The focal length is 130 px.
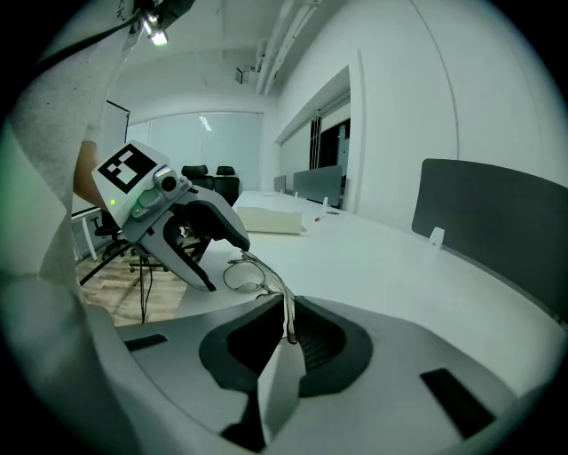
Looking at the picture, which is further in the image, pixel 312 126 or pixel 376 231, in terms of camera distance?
pixel 312 126

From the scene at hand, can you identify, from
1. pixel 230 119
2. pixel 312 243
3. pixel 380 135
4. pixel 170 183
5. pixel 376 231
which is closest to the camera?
pixel 170 183

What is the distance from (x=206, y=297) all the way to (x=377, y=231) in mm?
489

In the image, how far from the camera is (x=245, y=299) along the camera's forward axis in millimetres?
137

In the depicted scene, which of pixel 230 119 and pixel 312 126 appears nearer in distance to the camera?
pixel 312 126

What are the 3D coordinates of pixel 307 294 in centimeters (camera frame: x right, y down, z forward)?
(2.6, 7.9, 15.1)

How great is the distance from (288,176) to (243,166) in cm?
100.9

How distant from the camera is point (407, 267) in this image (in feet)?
0.65

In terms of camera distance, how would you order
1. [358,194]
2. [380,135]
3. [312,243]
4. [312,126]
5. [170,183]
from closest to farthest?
[170,183], [312,243], [380,135], [358,194], [312,126]

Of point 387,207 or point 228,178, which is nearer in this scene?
point 387,207

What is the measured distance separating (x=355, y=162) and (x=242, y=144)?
248.0cm

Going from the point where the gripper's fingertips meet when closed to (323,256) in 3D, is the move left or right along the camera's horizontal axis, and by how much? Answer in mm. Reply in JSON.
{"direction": "right", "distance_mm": 76}

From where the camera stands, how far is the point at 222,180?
89.50 inches

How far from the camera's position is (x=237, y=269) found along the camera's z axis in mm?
189

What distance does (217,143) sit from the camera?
7.297 ft

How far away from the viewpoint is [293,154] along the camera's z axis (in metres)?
2.02

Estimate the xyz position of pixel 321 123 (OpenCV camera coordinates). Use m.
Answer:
(0.406, -1.208, 1.280)

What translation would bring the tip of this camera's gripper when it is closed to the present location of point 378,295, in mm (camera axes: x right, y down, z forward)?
(126, 33, 37)

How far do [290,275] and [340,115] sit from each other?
58.48 inches

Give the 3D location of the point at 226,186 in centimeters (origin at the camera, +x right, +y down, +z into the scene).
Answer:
(-111.4, -79.9, 234.4)

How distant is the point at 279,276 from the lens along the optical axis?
0.18m

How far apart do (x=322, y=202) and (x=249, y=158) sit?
7.317ft

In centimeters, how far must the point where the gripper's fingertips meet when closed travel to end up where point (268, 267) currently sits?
9.6

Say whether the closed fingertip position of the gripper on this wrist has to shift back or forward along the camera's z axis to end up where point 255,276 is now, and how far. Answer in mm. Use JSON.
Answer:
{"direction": "forward", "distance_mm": 71}

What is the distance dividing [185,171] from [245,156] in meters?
1.30

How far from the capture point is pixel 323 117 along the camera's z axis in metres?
1.23

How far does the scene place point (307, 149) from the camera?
1.59 meters
